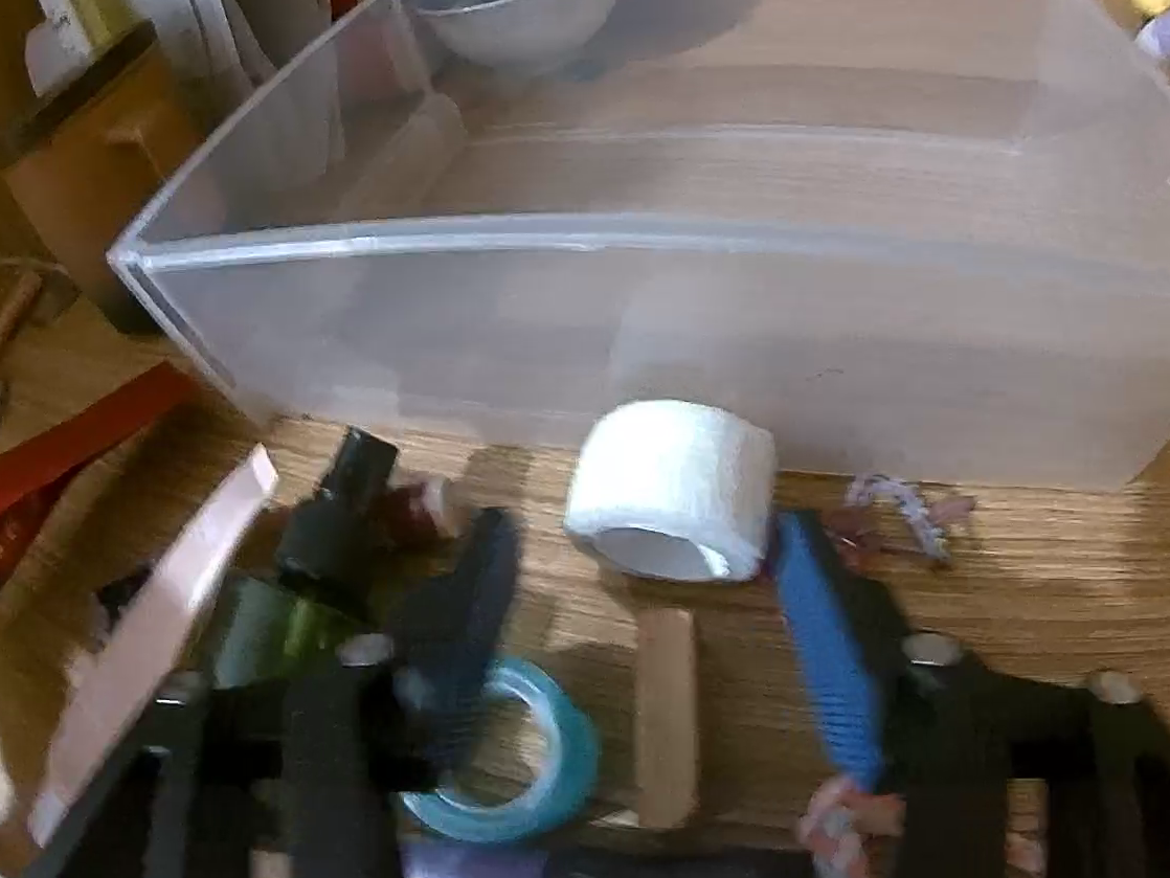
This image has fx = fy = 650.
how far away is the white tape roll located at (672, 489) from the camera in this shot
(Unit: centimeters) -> 10.7
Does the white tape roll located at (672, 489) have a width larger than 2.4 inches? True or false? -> false
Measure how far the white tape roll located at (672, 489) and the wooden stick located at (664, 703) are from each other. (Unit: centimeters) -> 3.7
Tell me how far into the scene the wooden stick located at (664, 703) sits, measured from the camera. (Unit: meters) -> 0.097
